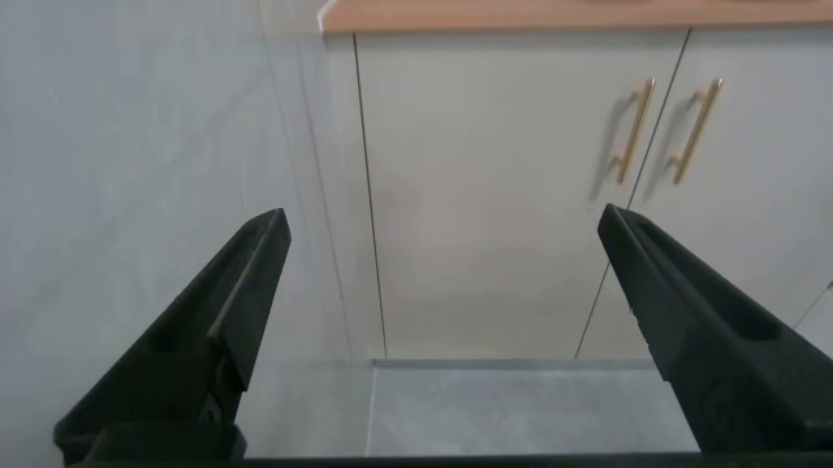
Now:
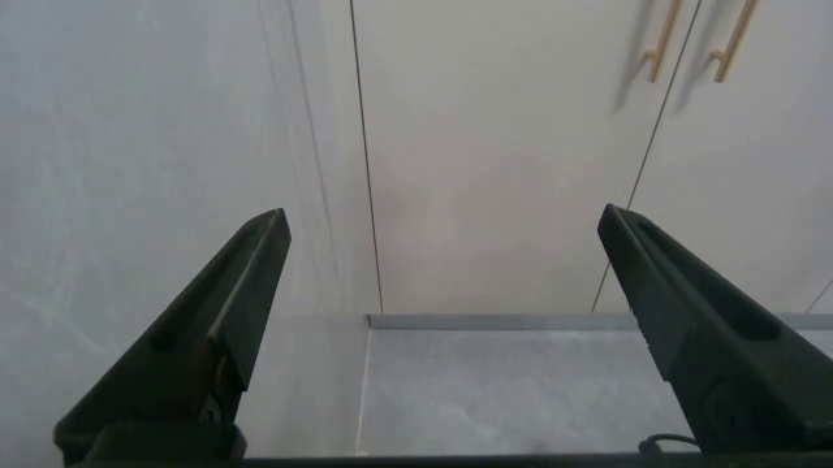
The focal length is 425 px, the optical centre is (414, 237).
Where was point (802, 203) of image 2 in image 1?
[758, 271]
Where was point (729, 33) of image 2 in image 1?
[685, 143]
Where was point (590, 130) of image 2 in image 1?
[568, 216]
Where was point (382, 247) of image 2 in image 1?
[387, 306]
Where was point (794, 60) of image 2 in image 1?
[741, 163]
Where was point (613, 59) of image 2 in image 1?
[587, 162]
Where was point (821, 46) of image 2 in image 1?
[763, 153]
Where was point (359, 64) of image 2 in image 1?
[369, 168]
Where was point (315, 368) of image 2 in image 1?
[333, 431]
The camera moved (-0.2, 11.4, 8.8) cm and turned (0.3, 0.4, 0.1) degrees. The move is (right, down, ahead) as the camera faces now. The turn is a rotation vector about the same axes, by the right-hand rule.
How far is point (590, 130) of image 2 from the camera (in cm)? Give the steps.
Match in image 1: (568, 216)
Lens distortion: small
With the camera's turn undone = (568, 216) rotated by (-0.3, -0.4, -0.1) degrees = (565, 218)
Parallax in y = 218 - 130 = 88 px
Pixels from centre = 218 - 237 = -19 px
Depth = (focal length · move down - pixels from centre · move ahead) / parallax = (425 · 11.4 - (-19) · 8.8) / 88 = (4845 - (-167.2)) / 88 = 5012.2 / 88 = 57.0 cm
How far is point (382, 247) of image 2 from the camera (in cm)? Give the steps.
Match in image 1: (387, 306)
Lens distortion: small
With the camera's turn undone = (387, 306) rotated by (-0.3, -0.4, -0.1) degrees = (384, 308)
Parallax in y = 308 - 247 = 61 px
Pixels from centre = 308 - 237 = 71 px
Depth = (focal length · move down - pixels from centre · move ahead) / parallax = (425 · 11.4 - 71 · 8.8) / 61 = (4845 - 624.8) / 61 = 4220.2 / 61 = 69.2 cm
